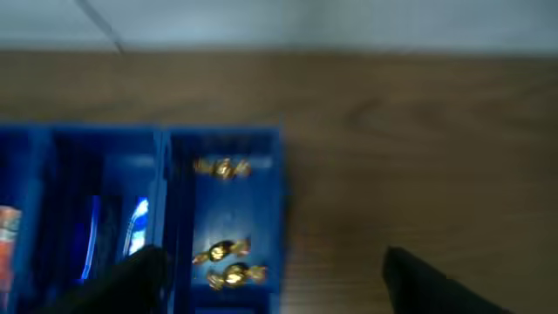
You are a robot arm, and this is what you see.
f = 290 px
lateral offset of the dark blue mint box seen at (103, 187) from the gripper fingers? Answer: It's 0.187 m left.
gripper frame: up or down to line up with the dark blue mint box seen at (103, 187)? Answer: The gripper should go down.
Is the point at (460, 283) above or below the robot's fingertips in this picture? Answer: The point at (460, 283) appears below the robot's fingertips in the picture.
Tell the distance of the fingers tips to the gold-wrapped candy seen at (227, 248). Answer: 0.210 m in a straight line.
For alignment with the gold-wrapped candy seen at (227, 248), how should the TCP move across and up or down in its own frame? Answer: It's 0.054 m left and 0.145 m down in the gripper's frame.
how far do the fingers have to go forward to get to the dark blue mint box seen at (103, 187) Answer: Close to 0.173 m.
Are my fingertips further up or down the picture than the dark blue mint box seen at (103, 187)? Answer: In the picture, the fingertips appear further down.
